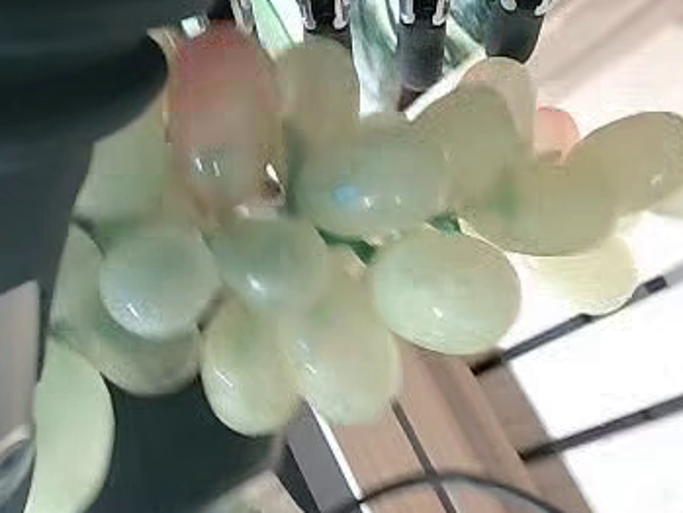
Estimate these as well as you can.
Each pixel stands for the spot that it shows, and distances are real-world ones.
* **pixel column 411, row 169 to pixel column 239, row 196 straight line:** 3.5 cm
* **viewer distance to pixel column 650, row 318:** 39.0 cm
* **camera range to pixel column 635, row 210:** 13.4 cm
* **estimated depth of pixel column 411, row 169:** 12.3 cm
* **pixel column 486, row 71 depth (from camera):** 13.5 cm
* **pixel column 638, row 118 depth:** 13.7 cm
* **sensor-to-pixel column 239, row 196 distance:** 12.3 cm
